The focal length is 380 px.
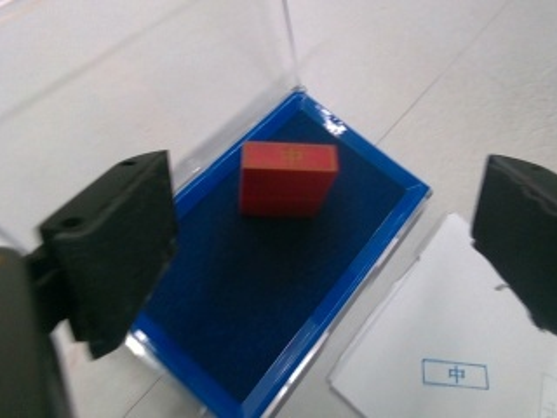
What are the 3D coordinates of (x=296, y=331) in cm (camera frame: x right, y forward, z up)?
(0.7, 14.5, -4.7)

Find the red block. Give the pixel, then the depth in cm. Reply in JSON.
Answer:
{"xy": [286, 180], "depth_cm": 13.4}

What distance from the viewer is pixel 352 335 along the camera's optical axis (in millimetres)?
160

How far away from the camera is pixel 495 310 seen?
170mm

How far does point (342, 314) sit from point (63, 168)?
0.143m

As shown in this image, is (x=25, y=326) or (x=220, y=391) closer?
(x=25, y=326)

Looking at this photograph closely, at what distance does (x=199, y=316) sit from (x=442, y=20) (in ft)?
0.815

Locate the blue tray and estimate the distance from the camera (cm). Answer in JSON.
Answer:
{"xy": [369, 262], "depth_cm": 15.9}

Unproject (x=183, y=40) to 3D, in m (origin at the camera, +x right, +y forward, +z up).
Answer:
(-0.054, 0.219, 0.096)

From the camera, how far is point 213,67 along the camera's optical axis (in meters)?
0.213

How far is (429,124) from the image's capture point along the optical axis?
8.38 inches

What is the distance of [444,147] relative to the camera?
0.207m

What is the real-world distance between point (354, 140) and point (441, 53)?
0.364 ft

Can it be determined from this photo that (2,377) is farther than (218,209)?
No

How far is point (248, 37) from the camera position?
0.225m

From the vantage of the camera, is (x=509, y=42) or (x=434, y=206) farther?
(x=509, y=42)

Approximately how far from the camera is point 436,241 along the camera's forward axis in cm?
18.1

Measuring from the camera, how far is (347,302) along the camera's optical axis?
152 millimetres

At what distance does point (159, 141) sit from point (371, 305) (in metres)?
0.128
